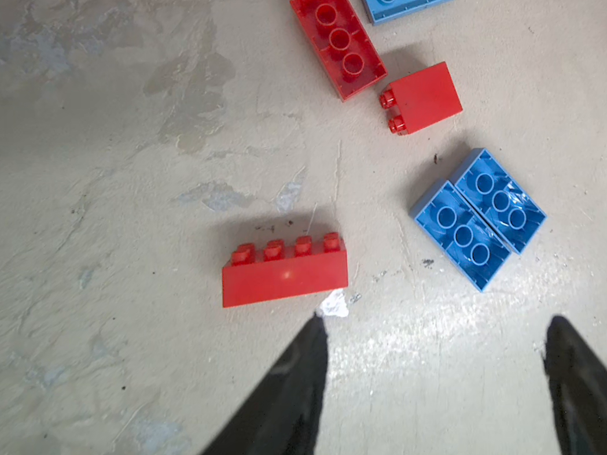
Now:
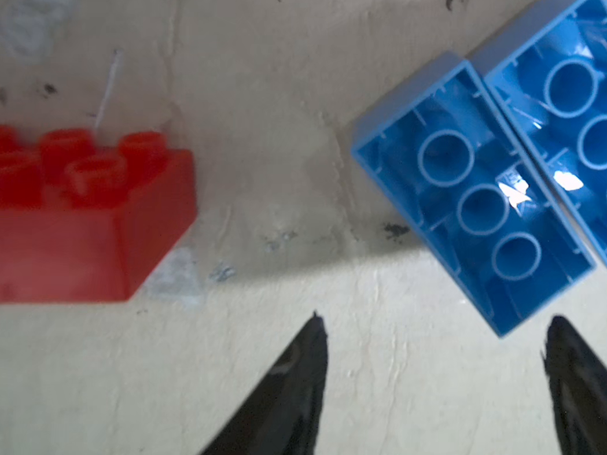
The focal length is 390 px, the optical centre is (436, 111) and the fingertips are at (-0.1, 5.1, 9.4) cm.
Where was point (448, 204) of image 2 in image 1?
[450, 236]
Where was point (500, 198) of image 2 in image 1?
[469, 230]
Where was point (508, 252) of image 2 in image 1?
[476, 253]
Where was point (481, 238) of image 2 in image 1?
[465, 248]
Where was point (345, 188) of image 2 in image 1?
[405, 245]
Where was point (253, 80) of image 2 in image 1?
[366, 205]
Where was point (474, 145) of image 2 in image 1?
[456, 210]
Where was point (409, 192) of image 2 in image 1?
[435, 234]
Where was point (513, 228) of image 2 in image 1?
[476, 241]
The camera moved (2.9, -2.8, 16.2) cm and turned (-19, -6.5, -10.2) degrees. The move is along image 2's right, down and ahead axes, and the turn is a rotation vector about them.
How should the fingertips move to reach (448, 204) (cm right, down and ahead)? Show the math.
In image 1: (450, 236)
Lens distortion: small, but non-square pixels can throw off triangulation
Depth ≈ 9.8 cm
Right of the camera = (x − centre x) × depth / focal length = (448 − 436) × 9.8 / 390 = 0.3 cm
Down from the camera = (y − centre y) × depth / focal length = (204 − 111) × 9.8 / 390 = 2.3 cm
Offset = (right, down, depth) − fingertips = (0.3, 2.3, 9.8) − (-0.1, 5.1, 9.4) = (0.4, -2.8, 0.4) cm
Between the fingers? no
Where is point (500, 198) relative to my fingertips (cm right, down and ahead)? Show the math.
In image 1: (469, 230)
Lens distortion: small, but non-square pixels can throw off triangulation
Depth ≈ 9.6 cm
Right of the camera = (x − centre x) × depth / focal length = (500 − 436) × 9.6 / 390 = 1.6 cm
Down from the camera = (y − centre y) × depth / focal length = (198 − 111) × 9.6 / 390 = 2.1 cm
Offset = (right, down, depth) − fingertips = (1.6, 2.1, 9.6) − (-0.1, 5.1, 9.4) = (1.7, -3.0, 0.2) cm
Between the fingers? no
